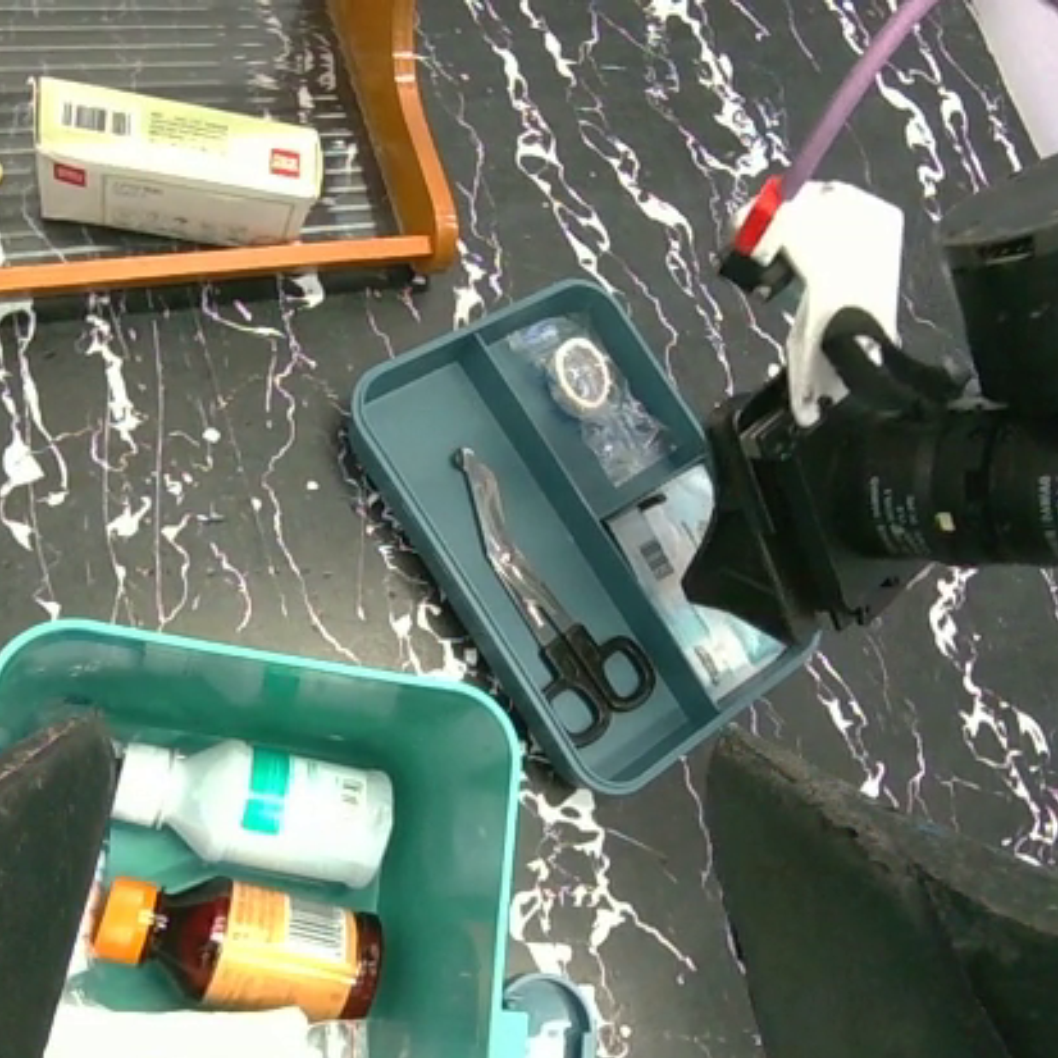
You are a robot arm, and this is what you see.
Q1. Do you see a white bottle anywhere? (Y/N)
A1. Y.

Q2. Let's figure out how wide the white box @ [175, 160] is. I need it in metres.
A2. 0.05 m.

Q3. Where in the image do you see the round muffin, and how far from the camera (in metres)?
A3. Not visible.

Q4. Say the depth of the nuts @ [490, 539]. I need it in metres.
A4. Not in the image.

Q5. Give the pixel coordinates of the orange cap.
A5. [126, 920]

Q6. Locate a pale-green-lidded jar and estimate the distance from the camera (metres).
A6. No pale-green-lidded jar in this image.

